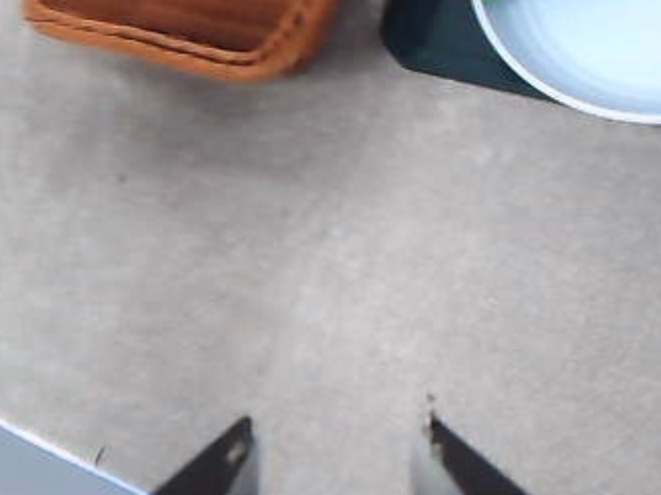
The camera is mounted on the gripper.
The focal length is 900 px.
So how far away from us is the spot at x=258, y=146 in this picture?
Approximately 49.4 cm.
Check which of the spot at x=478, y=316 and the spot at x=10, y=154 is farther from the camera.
The spot at x=10, y=154.
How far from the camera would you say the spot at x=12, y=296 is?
Approximately 53.6 cm.
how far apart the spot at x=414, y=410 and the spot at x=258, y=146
Approximately 17.2 cm.
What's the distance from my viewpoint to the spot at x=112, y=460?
Approximately 47.3 cm.
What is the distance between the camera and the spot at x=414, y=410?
Approximately 41.2 cm.
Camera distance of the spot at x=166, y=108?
Approximately 53.0 cm.
